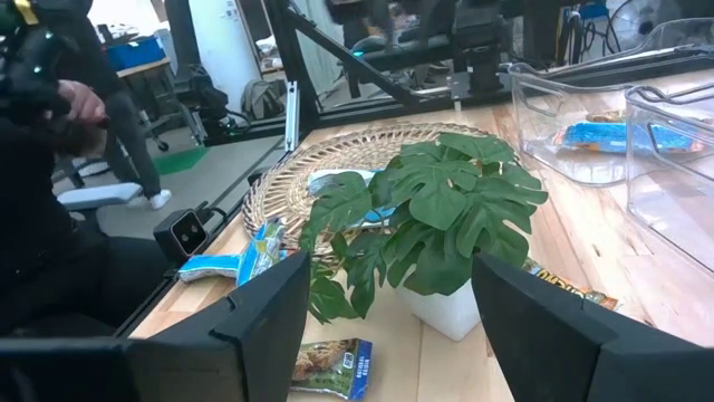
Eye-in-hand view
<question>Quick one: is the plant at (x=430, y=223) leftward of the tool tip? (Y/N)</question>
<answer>N</answer>
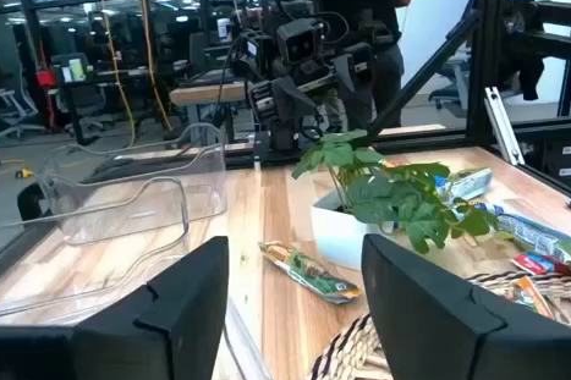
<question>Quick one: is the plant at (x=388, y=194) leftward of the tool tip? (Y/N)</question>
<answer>N</answer>
